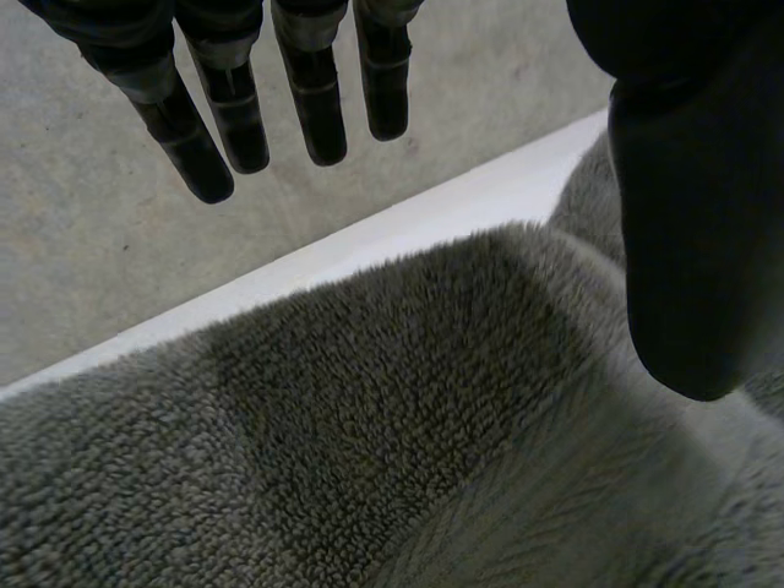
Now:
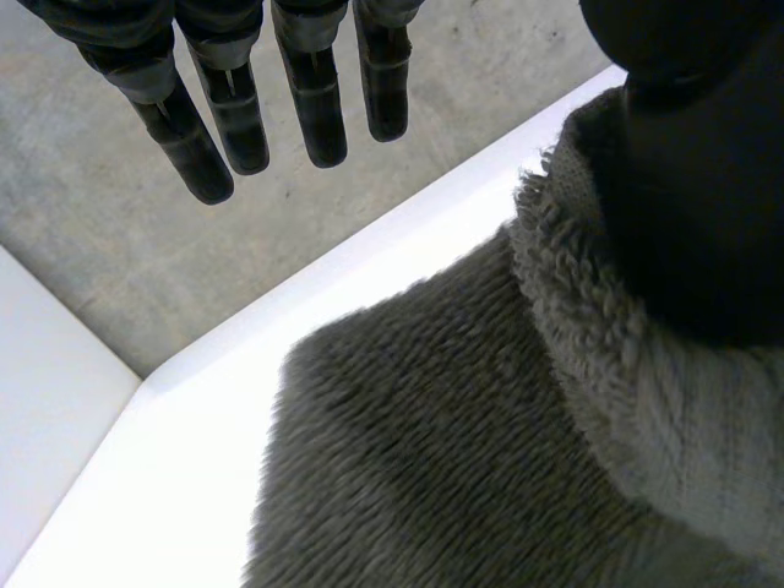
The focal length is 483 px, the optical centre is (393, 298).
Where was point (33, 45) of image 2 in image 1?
out of view
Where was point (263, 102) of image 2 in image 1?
[148, 146]
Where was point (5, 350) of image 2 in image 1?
out of view
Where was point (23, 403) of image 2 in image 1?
out of view
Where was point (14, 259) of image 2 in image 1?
out of view
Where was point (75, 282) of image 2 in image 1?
out of view
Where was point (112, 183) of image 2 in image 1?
out of view
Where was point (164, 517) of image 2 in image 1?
out of view
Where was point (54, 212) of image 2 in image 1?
out of view
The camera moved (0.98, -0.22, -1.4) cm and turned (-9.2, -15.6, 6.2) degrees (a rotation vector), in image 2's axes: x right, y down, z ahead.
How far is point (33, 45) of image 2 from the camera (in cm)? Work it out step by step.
Match in image 1: out of view, so can't triangulate
Estimated depth: about 57.3 cm
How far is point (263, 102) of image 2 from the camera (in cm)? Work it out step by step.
Match in image 1: (148, 146)
Lens distortion: small
With the camera's turn undone = (148, 146) rotated by (9.2, 15.6, -6.2) degrees = (270, 96)
Shift in x = 270 - 263 = 7 px, too small to triangulate
Estimated depth: about 62.3 cm
